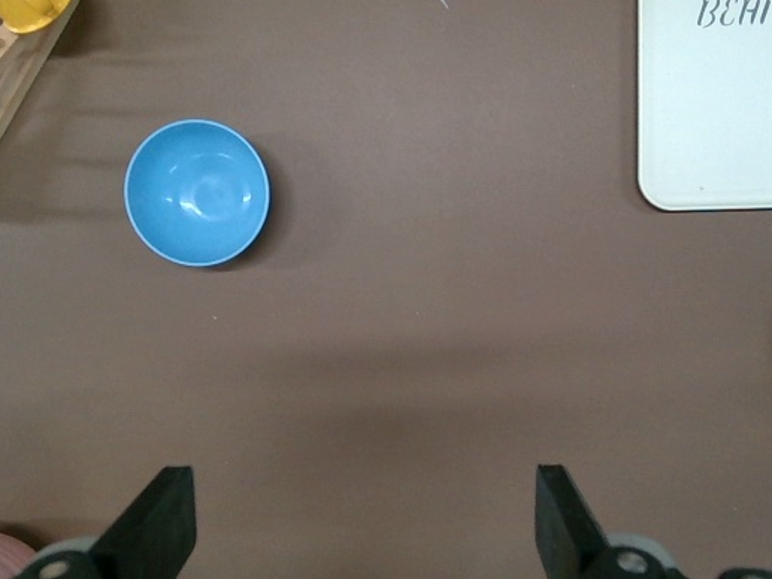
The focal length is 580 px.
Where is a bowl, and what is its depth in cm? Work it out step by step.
Position in the image: (197, 184)
Edge pixels: (197, 120), (197, 266)
Size in the image = 266 - 120 = 146 px
True size ≈ 13.6 cm
Distance from the camera = focal length * true size / size in the image = 580 * 13.6 / 146 = 54.0 cm
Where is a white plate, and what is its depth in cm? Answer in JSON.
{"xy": [759, 49], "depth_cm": 56.0}
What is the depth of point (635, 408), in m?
0.585
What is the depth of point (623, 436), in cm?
58.7
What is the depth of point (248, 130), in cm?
57.3
